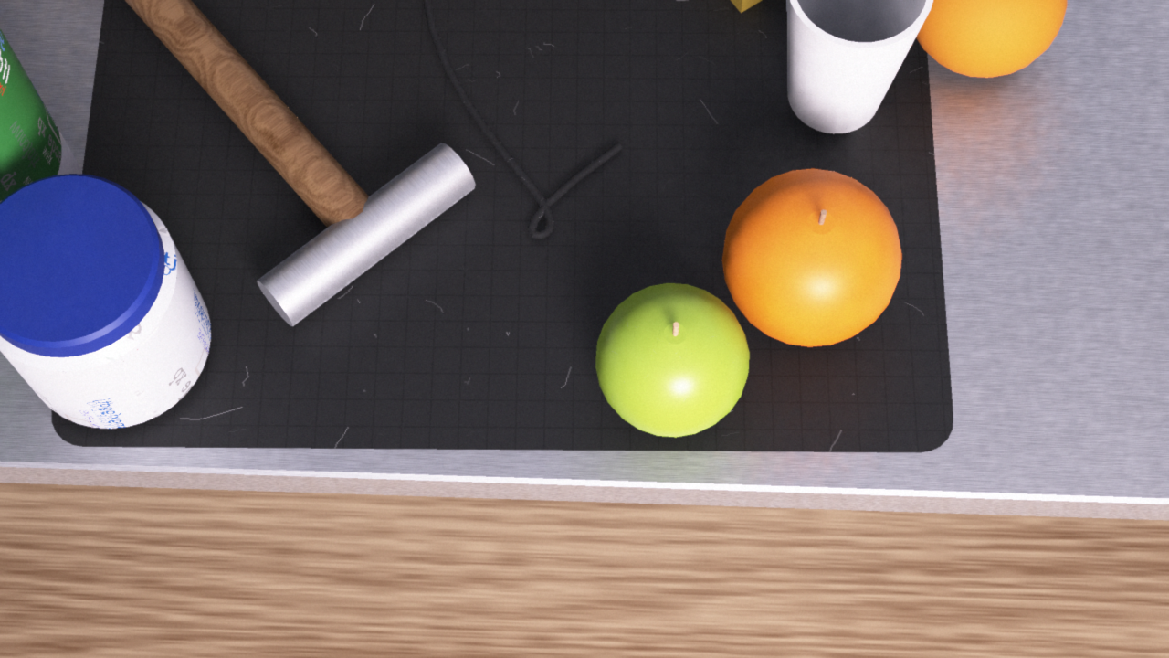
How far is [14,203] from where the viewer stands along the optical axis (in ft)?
2.486

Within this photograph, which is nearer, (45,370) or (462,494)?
(45,370)

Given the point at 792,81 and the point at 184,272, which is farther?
the point at 792,81

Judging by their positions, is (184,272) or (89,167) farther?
(89,167)

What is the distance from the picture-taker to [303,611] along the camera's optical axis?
1446 mm

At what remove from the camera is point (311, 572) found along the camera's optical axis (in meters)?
1.458

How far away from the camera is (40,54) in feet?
2.954

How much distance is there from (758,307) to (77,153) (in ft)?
1.135

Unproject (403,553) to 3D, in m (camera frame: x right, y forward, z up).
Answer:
(-0.148, 1.464, -0.183)

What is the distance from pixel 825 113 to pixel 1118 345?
0.577 feet

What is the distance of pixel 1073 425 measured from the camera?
824 mm

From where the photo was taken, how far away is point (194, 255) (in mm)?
858

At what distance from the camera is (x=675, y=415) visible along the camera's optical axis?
0.777 metres

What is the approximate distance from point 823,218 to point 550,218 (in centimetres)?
14.7

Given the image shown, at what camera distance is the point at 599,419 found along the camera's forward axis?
2.708 ft

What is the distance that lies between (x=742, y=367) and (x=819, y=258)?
59 mm

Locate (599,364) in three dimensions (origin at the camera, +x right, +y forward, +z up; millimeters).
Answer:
(7, 793, -16)
